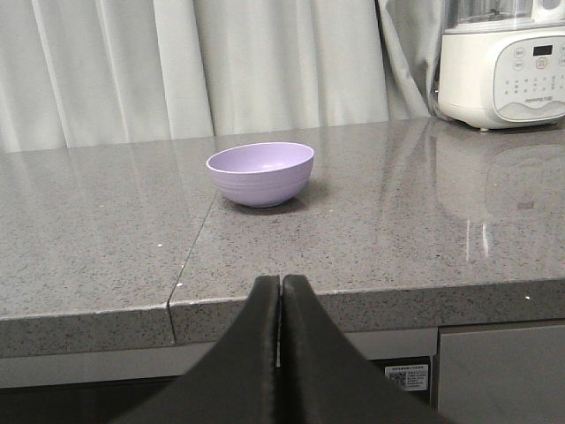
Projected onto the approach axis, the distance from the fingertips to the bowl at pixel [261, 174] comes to 0.35 m.
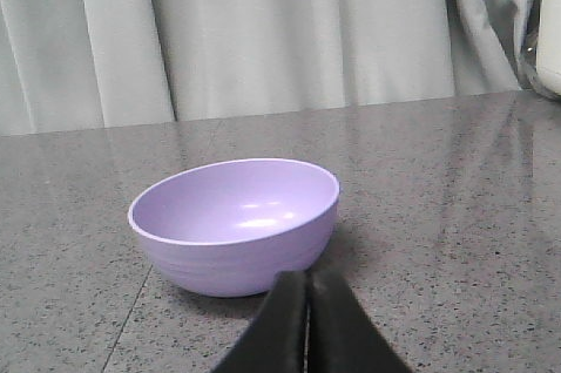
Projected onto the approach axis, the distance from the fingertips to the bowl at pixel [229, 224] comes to 0.28 m.
